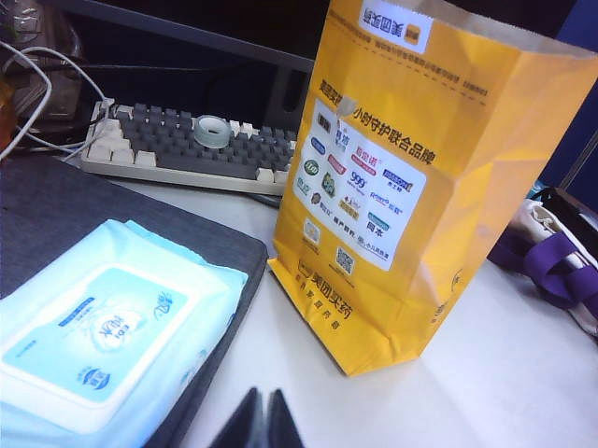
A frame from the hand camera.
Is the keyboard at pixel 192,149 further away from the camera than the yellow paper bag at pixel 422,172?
yes
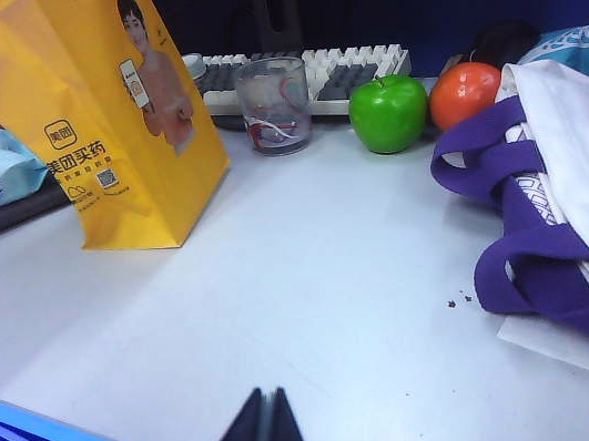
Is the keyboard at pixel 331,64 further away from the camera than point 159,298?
yes
